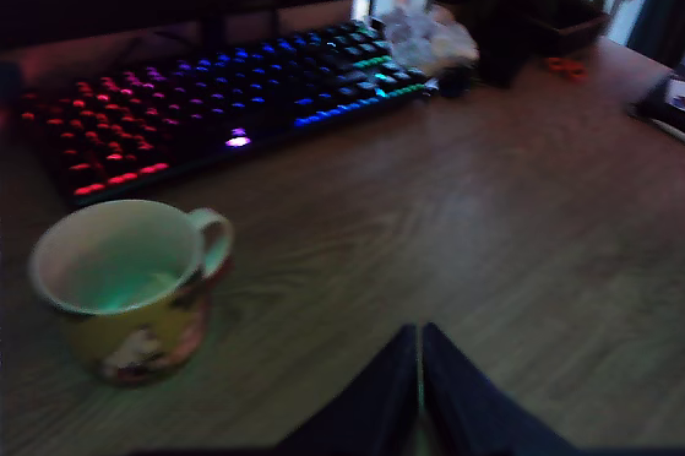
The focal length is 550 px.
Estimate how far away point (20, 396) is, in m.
0.311
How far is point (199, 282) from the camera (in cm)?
30.8
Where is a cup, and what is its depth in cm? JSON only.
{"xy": [124, 270], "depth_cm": 34.0}
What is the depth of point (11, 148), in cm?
45.9
